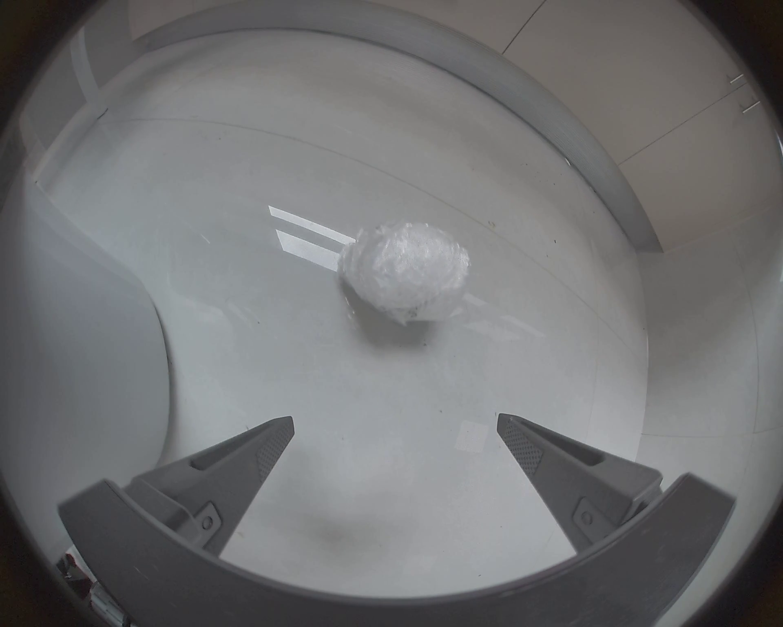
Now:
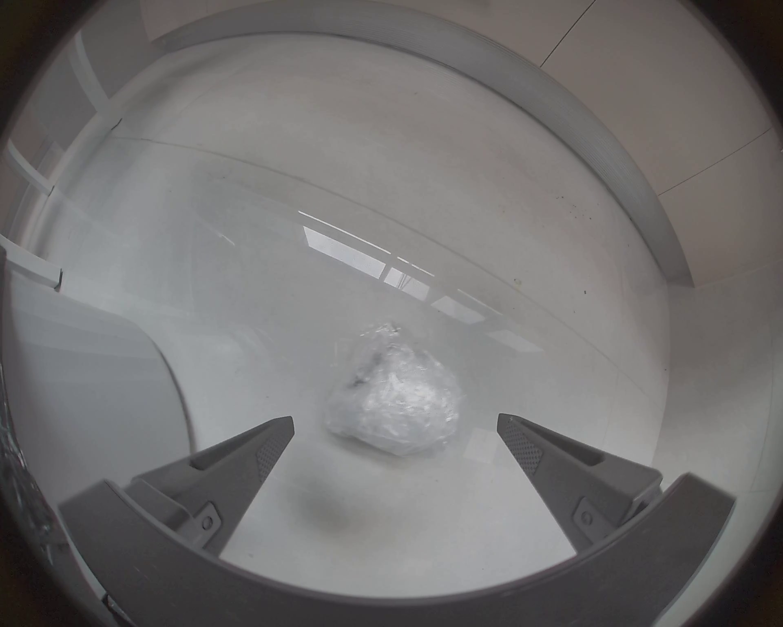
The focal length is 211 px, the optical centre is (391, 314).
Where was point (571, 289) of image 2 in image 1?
[542, 237]
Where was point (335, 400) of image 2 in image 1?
[330, 322]
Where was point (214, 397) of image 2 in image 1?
[201, 332]
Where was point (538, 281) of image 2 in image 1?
[511, 226]
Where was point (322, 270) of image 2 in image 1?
[314, 206]
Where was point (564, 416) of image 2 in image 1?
[554, 351]
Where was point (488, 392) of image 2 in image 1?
[479, 318]
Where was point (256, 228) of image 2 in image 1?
[250, 175]
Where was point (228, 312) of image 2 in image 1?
[221, 246]
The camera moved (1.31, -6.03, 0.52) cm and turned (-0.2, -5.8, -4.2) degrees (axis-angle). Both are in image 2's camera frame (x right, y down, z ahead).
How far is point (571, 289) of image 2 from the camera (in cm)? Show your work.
Same point in image 1: (542, 237)
Lens distortion: too large to triangulate
Estimated depth ≈ 22.1 cm
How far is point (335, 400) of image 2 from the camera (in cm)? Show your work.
Same point in image 1: (330, 322)
Lens distortion: small
Without the rotation = (330, 322) rotated by (0.2, 5.8, 4.2) degrees = (352, 317)
Shift in y = 317 - 400 = -83 px
Pixels from centre = 317 - 314 = 3 px
Depth = (focal length · move down - pixels from centre · move ahead) / shift = (211 · (-6.03) - 3 · 0.52) / (-83) = (-1272.33 - 1.56) / (-83) = -1273.89 / (-83) = 15.3 cm
